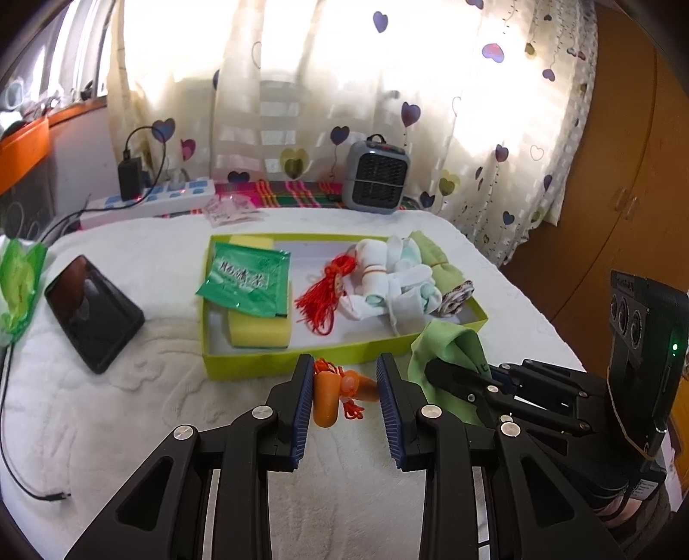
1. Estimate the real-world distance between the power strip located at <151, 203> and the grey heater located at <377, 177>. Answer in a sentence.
Measured in 3D, the distance from the power strip located at <151, 203> to the grey heater located at <377, 177> is 387 millimetres.
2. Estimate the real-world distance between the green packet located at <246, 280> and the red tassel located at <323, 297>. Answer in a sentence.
Measured in 3D, the distance from the green packet located at <246, 280> to the red tassel located at <323, 297> is 74 millimetres.
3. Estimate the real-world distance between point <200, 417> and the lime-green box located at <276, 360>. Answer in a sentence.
Measured in 3D, the distance from point <200, 417> to the lime-green box located at <276, 360> is 74 millimetres.
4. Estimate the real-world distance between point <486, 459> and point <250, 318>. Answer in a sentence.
Measured in 3D, the distance from point <486, 459> to point <250, 318> is 173 millimetres.
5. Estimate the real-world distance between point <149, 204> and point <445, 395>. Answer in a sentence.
Measured in 3D, the distance from point <149, 204> to point <445, 395> is 454 millimetres.
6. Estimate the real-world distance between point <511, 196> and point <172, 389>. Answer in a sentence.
Measured in 3D, the distance from point <511, 196> to point <172, 389> is 1005 millimetres.
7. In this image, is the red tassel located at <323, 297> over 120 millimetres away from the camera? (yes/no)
yes
